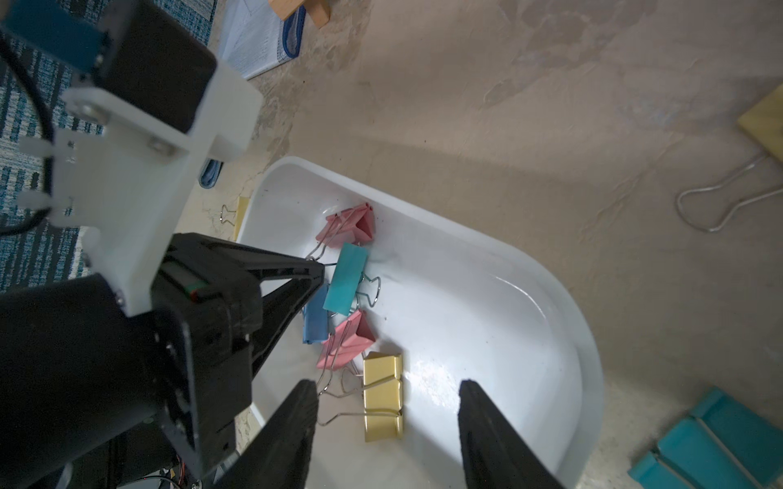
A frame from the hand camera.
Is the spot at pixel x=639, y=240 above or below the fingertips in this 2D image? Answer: Above
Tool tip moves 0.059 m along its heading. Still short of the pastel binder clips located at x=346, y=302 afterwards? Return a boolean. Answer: True
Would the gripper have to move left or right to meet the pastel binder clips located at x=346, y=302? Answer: left
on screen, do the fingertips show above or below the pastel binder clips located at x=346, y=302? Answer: Below
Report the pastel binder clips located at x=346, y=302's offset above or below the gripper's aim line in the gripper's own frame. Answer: Down 0.048 m
